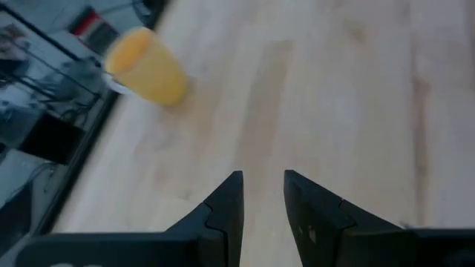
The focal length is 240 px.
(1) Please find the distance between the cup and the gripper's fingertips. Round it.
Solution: 27 centimeters
